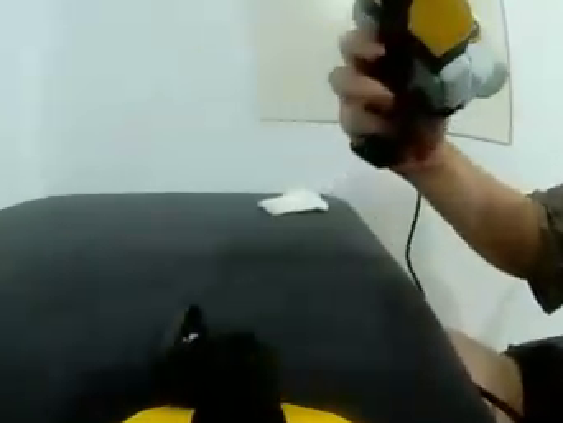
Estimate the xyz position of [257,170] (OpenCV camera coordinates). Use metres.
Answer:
(-0.048, -0.085, 0.714)

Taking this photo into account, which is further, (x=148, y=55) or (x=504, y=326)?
(x=504, y=326)

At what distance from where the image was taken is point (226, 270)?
0.954 ft

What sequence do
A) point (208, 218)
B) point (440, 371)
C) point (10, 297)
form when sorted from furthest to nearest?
point (208, 218) > point (10, 297) > point (440, 371)

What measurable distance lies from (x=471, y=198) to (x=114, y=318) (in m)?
0.29

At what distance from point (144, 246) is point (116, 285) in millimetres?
102

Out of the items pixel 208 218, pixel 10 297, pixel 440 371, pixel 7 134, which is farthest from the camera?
pixel 7 134

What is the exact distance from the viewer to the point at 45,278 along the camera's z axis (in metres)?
0.25

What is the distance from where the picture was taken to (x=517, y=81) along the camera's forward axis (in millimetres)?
659

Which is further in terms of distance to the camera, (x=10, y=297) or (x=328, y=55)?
(x=328, y=55)

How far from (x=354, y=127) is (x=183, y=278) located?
6.87 inches

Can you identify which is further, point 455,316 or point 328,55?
point 455,316

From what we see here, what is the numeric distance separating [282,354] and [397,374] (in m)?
0.06

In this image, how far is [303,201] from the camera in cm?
56.1

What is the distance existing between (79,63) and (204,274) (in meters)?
0.67

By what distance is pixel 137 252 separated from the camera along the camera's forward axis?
1.074 feet

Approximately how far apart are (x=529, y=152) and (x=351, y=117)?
744 millimetres

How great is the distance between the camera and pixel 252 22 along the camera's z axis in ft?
2.12

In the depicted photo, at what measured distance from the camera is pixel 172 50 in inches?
25.88

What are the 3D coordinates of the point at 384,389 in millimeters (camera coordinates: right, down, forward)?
(51, 83, 146)

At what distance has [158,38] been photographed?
65.1 cm

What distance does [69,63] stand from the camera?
654mm

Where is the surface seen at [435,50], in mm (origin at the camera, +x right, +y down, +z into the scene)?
(66, -69, 126)
